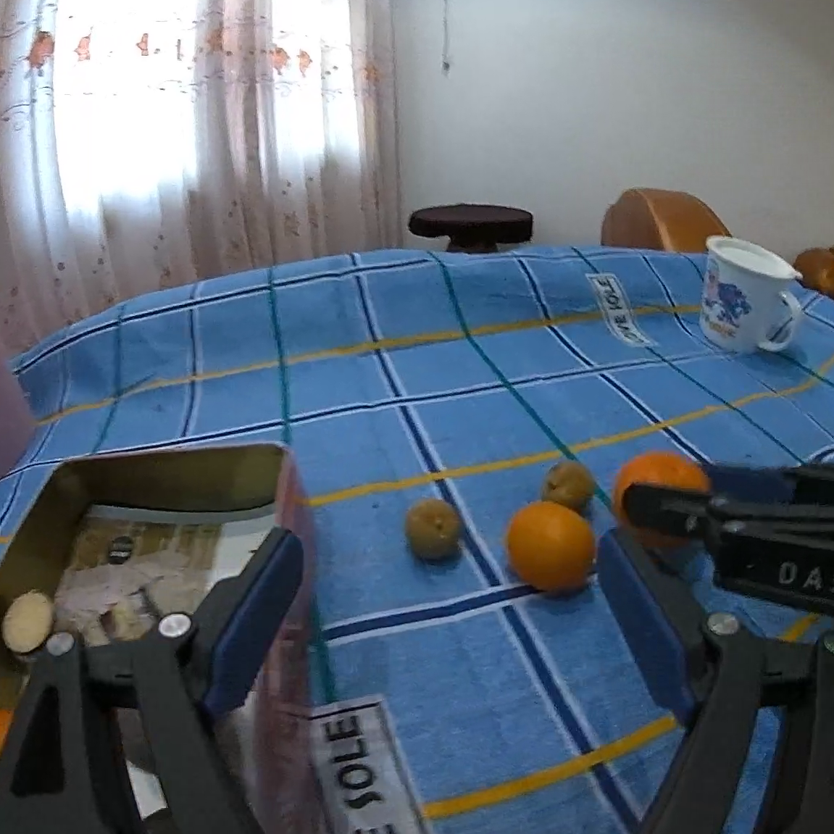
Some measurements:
Input: Which one is less deep in the scene, the dark stool or the white mug? Return JSON.
Output: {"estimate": "white mug"}
Input: I'd like to know the width of the brown fruit at column 433, row 527. I need it in millimeters. Return JSON.
Output: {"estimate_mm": 24}
Input: Find the distance between the brown fruit at column 433, row 527 and the camera. I need it in millimeters. Return JSON.
Output: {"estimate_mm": 184}
